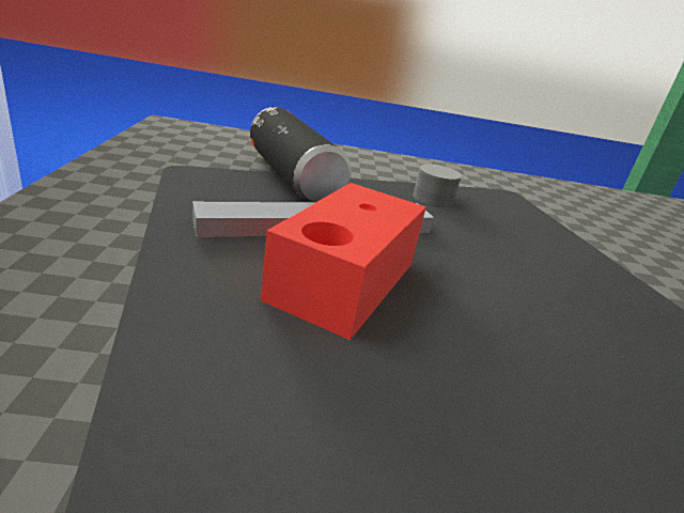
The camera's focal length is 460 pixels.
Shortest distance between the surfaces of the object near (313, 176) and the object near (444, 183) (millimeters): 80
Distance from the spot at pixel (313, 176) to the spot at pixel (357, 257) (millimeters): 165
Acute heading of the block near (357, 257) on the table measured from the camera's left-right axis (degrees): 64
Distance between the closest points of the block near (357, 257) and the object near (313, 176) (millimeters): 58
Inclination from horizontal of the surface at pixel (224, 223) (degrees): 88
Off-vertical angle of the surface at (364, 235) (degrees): 90
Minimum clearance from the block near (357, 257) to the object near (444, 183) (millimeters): 128
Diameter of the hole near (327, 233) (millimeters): 29
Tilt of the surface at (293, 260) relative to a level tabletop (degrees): 90
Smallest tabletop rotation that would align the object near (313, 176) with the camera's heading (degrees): 31
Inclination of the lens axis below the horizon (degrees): 28
